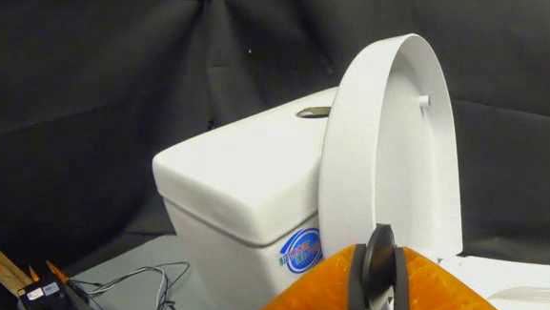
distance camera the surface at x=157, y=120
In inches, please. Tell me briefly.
35.7 inches.
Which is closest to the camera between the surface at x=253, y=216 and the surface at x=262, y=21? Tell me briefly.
It looks like the surface at x=253, y=216 is nearer.
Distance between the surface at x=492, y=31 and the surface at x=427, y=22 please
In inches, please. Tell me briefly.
5.9 inches or so.
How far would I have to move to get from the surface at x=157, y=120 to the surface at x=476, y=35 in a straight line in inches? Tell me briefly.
Somewhere around 35.1 inches.
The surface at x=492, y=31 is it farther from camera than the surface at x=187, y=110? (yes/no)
No
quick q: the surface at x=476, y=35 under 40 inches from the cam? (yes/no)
Yes
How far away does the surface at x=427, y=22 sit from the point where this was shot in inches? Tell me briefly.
Looks like 22.4 inches.
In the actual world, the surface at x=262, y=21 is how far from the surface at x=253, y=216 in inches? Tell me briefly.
Best guess: 30.4 inches.
